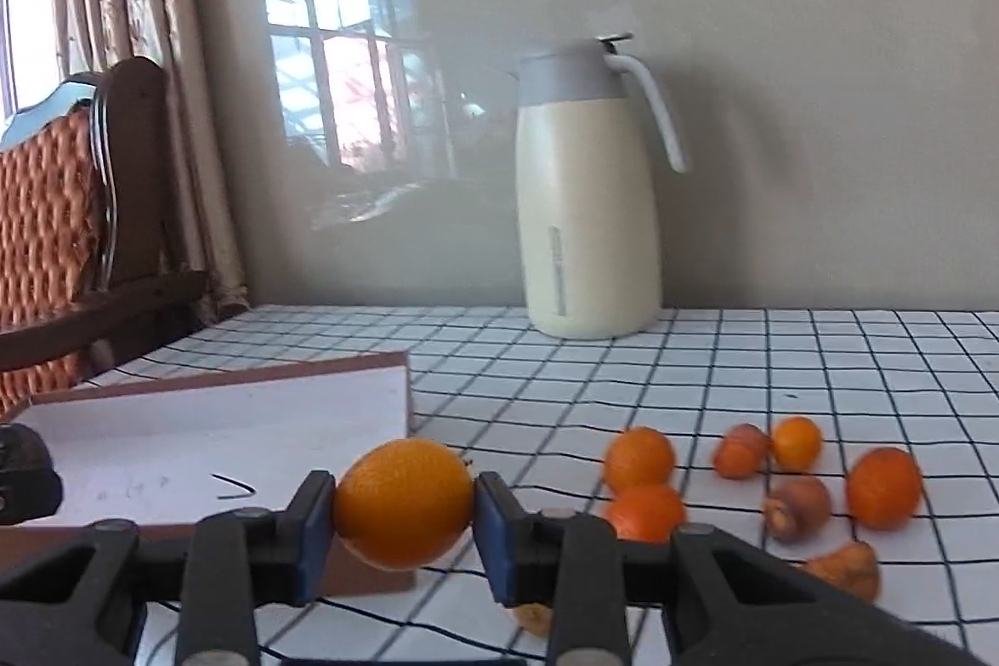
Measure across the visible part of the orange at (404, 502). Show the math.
Real span ≈ 2.9 cm
Edge pixels: (355, 552), (454, 453)
Span in pixels = √((454 − 355)² + (552 − 453)²) = 140 px
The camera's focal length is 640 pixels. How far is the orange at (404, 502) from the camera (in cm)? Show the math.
Depth = focal length × real span ÷ span in pixels = 640 × 2.9 ÷ 140 = 13.3 cm
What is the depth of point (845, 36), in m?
0.471
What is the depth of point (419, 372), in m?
0.562
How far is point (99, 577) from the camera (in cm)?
7.2
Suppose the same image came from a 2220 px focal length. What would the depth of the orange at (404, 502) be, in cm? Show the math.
Depth = focal length × real span ÷ span in pixels = 2220 × 2.9 ÷ 140 = 46.0 cm
